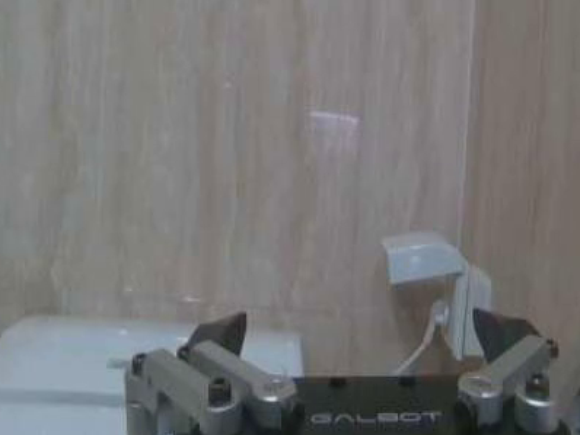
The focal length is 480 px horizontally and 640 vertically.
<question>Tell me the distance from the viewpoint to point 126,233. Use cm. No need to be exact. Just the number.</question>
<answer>78</answer>
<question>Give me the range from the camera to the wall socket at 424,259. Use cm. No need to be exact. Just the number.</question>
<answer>63</answer>
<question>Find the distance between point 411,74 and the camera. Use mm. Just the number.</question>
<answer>751</answer>
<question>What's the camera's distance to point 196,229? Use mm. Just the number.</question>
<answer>775</answer>
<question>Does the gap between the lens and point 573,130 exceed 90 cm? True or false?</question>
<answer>False</answer>
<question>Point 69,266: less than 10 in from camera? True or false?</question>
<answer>False</answer>
